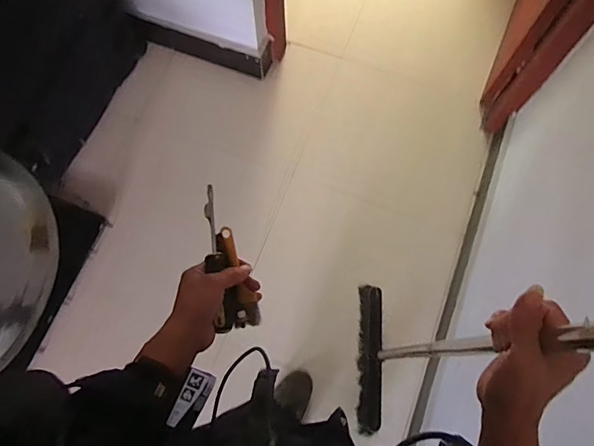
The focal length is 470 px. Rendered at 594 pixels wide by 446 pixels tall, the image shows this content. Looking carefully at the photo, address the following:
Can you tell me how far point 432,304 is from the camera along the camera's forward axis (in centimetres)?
138.4

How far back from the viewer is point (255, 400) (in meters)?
0.660

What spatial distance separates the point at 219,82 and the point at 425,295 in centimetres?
96.5

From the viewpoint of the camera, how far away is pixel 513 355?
0.388 metres

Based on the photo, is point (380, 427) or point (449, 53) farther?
point (449, 53)

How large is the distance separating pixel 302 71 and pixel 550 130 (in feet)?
2.751

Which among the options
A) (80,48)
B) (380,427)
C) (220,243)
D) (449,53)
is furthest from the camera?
(449,53)

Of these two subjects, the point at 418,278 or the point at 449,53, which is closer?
the point at 418,278

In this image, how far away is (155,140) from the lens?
5.070 ft

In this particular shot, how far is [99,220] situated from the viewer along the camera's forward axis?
1.440m

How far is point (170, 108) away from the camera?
1.558 meters

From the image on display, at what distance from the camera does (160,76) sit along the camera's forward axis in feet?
5.142

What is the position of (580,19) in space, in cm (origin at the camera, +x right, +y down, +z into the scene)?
(66.1, -47.5, 108.8)

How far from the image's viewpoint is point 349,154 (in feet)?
5.038

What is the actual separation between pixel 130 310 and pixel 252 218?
477 millimetres

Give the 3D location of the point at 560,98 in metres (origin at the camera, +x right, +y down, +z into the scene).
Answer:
(0.635, -0.299, 1.123)

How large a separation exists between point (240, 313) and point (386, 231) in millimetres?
933

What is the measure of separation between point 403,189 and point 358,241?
0.222m

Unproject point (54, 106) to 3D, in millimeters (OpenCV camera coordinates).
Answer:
(-662, -317, 1271)

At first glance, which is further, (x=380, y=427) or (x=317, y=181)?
(x=317, y=181)

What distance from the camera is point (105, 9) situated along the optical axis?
1.330 m

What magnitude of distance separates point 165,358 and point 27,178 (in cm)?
74.0

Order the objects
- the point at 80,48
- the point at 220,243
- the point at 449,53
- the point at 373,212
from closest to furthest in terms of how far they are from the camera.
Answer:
the point at 220,243, the point at 80,48, the point at 373,212, the point at 449,53
